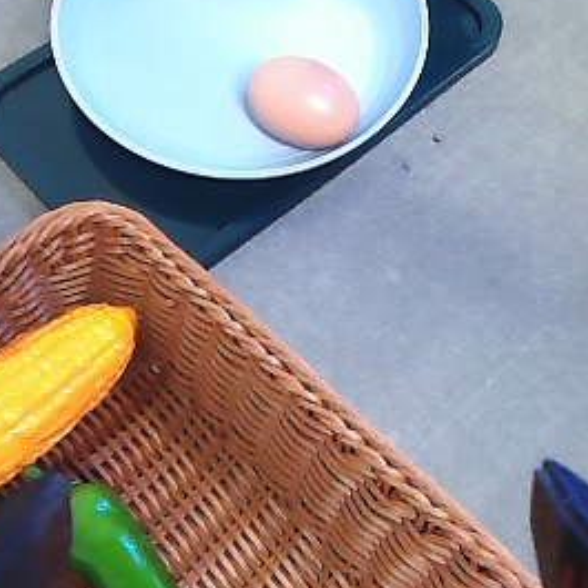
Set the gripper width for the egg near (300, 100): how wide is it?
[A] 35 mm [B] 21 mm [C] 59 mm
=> C
